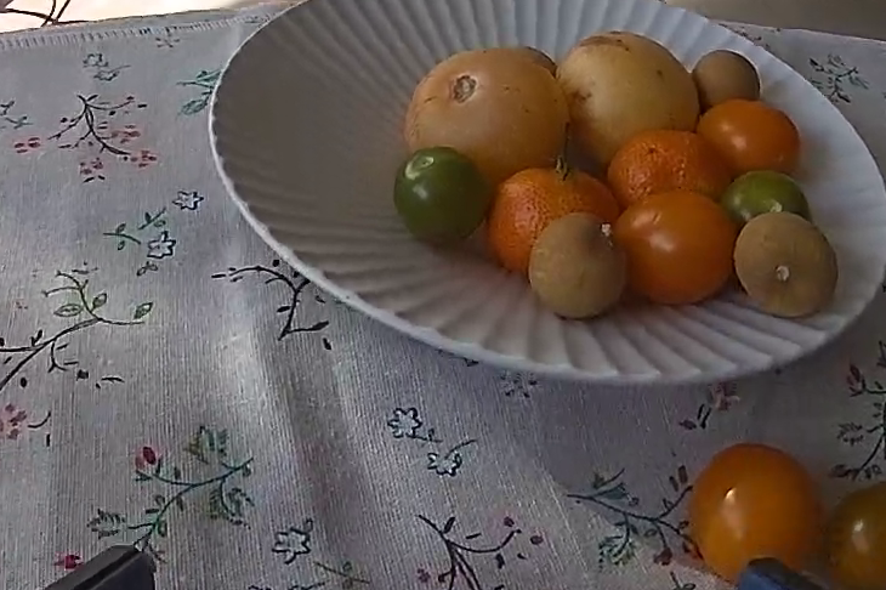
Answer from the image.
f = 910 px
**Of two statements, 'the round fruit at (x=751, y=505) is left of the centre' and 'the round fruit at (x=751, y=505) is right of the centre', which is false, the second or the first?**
the first

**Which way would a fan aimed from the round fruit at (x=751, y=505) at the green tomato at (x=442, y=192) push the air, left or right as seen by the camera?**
left

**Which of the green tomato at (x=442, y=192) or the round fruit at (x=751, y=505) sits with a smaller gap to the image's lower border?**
the round fruit

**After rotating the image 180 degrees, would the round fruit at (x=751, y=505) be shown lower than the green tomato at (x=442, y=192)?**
no

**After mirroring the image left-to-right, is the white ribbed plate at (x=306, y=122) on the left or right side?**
right

